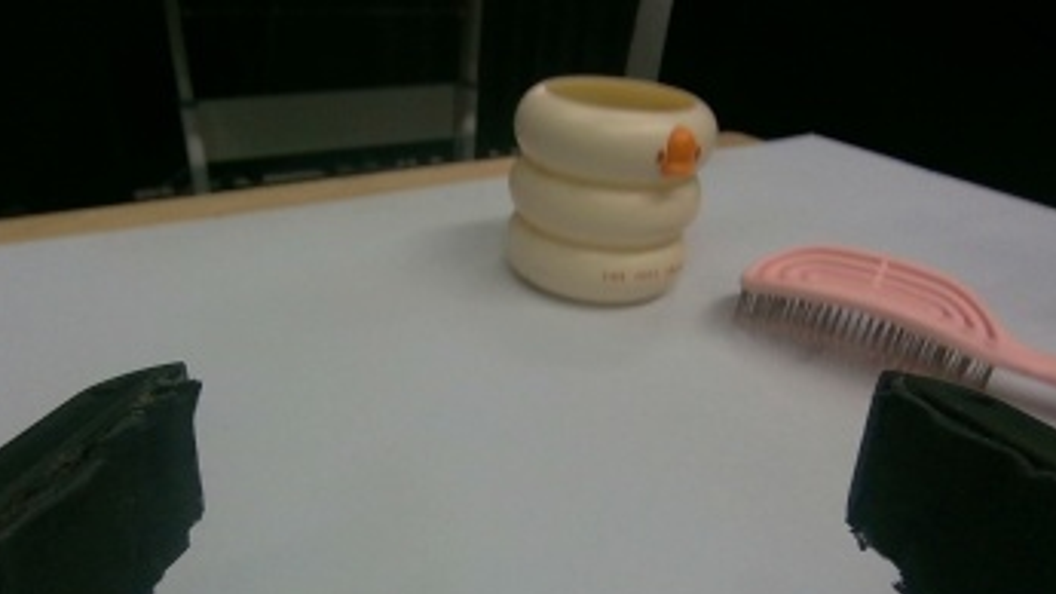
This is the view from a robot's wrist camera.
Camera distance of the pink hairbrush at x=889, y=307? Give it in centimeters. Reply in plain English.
Seen from the camera, the pink hairbrush at x=889, y=307 lies at a depth of 30.4 cm.

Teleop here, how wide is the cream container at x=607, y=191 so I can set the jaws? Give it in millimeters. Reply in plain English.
Edge to edge, the cream container at x=607, y=191 spans 97 mm.

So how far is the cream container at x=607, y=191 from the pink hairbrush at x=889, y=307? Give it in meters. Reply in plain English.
A string stretched from the cream container at x=607, y=191 to the pink hairbrush at x=889, y=307 would measure 0.140 m.

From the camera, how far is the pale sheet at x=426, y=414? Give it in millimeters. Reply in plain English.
The pale sheet at x=426, y=414 lies at roughly 275 mm from the camera.

